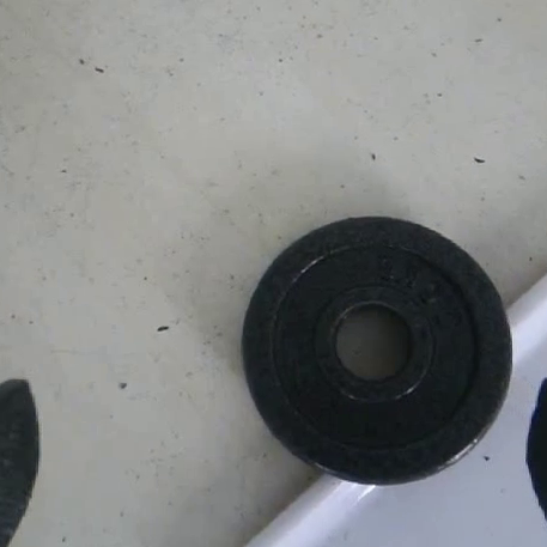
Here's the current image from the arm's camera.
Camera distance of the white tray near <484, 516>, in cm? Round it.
Approximately 21cm
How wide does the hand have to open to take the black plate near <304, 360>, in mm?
Approximately 91mm
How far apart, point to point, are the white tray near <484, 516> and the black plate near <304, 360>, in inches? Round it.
Approximately 3in
